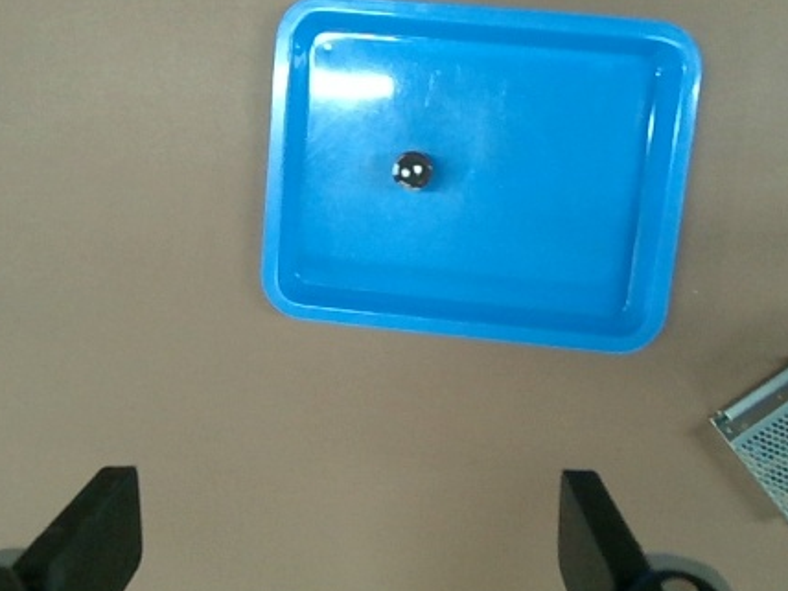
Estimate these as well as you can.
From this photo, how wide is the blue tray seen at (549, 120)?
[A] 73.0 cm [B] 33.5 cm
B

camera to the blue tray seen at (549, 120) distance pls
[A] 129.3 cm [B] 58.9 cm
B

